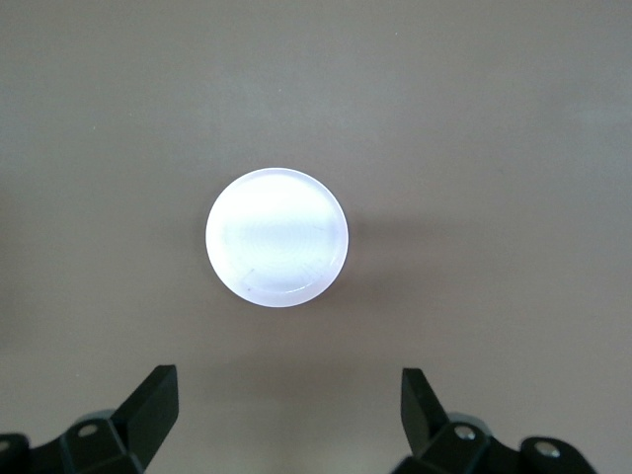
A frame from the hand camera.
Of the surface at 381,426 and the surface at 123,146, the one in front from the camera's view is the surface at 123,146.
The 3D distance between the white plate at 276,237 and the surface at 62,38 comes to thirty-six centimetres.
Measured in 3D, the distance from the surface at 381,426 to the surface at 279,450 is sixteen centimetres.
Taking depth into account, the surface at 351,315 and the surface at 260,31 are thirty-nine centimetres apart.
